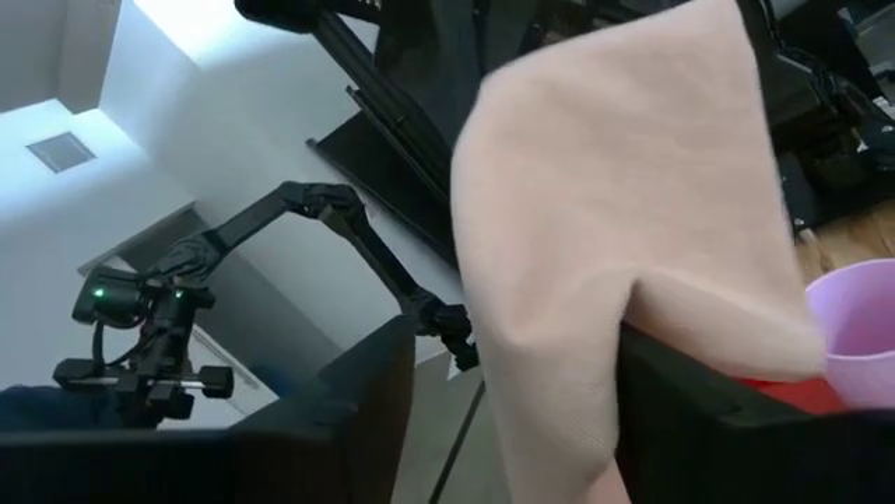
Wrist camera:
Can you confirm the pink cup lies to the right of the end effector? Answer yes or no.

yes

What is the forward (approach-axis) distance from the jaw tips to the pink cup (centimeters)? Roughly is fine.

approximately 19 centimeters

